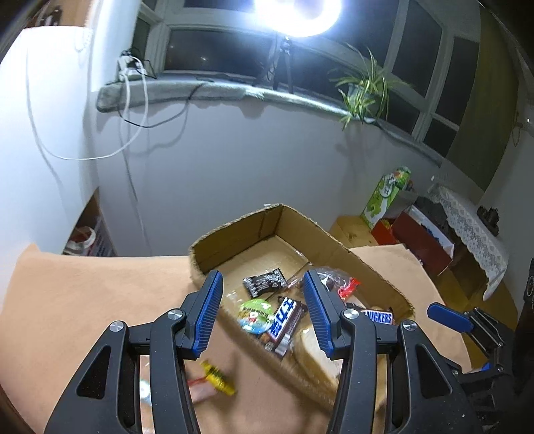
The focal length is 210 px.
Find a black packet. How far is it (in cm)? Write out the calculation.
Pixel: (265, 282)
Edges: (246, 289), (284, 277)
Size in pixels = √((284 − 246)² + (289 − 277)²) = 40 px
Physical size ≈ 5.1 cm
Depth = focal length × physical size / size in pixels = 210 × 5.1 / 40 = 26.8 cm
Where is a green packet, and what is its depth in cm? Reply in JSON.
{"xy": [255, 312], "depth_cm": 21.0}
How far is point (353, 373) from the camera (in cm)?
4.5
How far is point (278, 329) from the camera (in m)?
0.200
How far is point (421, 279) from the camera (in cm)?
32.8
